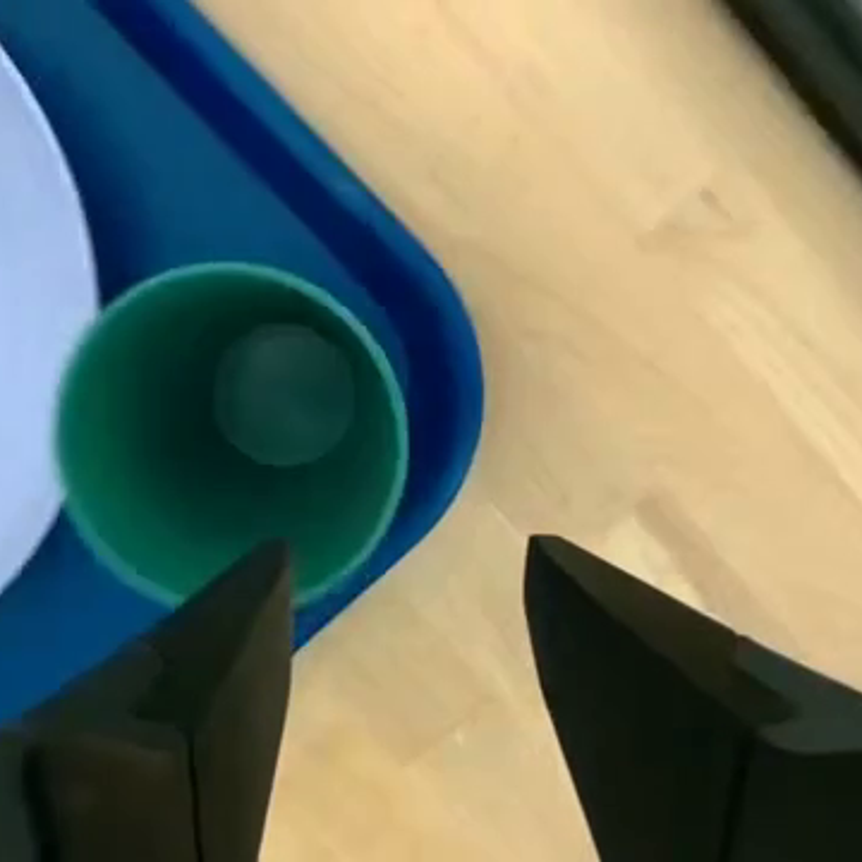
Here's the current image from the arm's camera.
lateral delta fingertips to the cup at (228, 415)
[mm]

Left by 47 mm

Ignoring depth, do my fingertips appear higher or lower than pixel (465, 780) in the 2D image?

Higher

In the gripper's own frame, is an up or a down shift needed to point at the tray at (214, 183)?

Up

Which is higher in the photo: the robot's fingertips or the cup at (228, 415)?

The cup at (228, 415)

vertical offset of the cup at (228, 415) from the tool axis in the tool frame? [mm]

Down by 32 mm

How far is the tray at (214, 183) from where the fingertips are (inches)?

7 in

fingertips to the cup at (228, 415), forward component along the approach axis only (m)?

0.16 m

